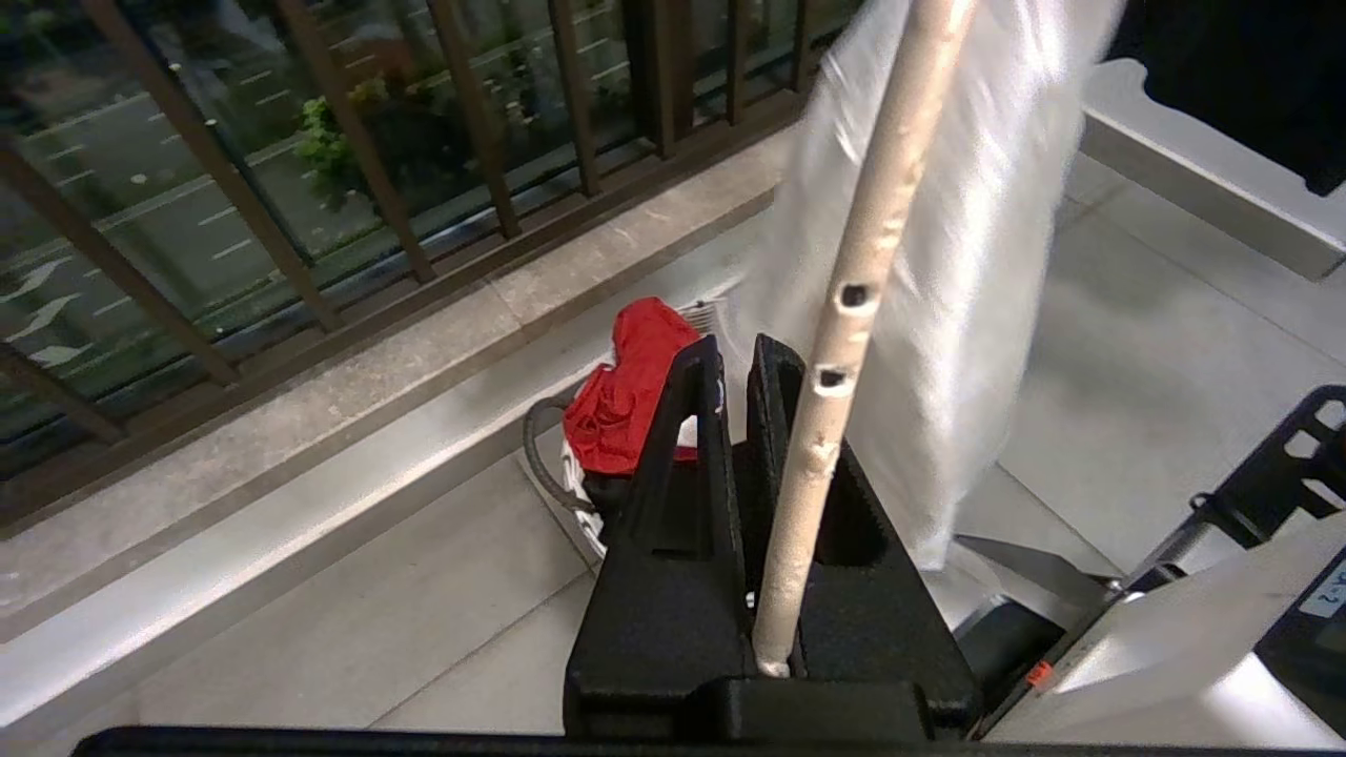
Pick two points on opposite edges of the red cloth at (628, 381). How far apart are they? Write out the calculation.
Actual size ≈ 20.3 cm
Edges: (585, 469), (666, 305)
Apparent size = √((666 − 585)² + (469 − 305)²) = 183 px
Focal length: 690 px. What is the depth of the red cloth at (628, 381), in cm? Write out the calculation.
Distance from the camera = focal length × actual size / apparent size = 690 × 20.3 / 183 = 76.5 cm
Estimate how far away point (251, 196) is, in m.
0.668
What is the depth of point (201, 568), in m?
0.879
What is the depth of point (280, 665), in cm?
94.4
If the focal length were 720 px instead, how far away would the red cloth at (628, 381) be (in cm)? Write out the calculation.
Distance from the camera = focal length × actual size / apparent size = 720 × 20.3 / 183 = 79.9 cm
